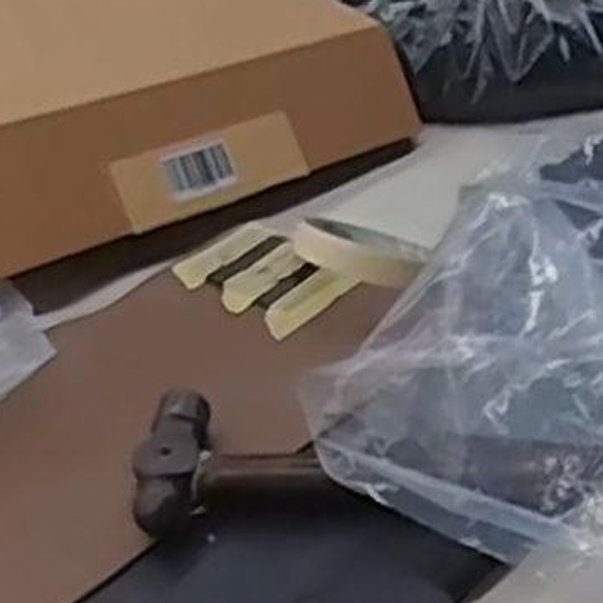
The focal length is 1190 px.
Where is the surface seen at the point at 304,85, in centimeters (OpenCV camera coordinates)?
(0.2, -15.3, 83.7)

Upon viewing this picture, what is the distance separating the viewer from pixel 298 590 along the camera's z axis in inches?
19.36

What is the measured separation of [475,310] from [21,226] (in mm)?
280

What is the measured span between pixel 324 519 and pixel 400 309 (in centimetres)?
10.7

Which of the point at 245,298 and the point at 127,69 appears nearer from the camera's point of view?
the point at 245,298

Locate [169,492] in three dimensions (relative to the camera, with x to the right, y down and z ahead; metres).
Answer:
(-0.056, 0.081, 0.510)

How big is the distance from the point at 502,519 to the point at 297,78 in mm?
446

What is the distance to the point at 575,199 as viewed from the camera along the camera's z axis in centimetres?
65.2

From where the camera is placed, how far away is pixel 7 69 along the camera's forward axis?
2.607 feet

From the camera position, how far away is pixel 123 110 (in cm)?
75.0

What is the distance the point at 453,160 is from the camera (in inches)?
35.73

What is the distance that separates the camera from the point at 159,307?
2.219 ft

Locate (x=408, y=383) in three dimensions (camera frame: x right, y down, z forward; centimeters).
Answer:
(4.8, 3.7, 53.6)

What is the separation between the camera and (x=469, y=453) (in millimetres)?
512

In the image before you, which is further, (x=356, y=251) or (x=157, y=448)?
(x=356, y=251)

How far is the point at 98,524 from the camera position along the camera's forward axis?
52.0cm

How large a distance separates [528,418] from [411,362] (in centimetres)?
6.0

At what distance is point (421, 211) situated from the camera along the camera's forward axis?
88.5 cm

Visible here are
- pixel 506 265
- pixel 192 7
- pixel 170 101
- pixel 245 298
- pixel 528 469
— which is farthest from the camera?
pixel 192 7

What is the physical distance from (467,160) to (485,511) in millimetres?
482

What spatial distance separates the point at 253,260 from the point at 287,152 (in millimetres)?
130

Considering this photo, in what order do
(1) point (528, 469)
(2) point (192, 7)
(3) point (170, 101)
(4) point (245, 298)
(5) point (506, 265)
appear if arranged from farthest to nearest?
(2) point (192, 7), (3) point (170, 101), (4) point (245, 298), (5) point (506, 265), (1) point (528, 469)

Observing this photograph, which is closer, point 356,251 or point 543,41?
point 356,251
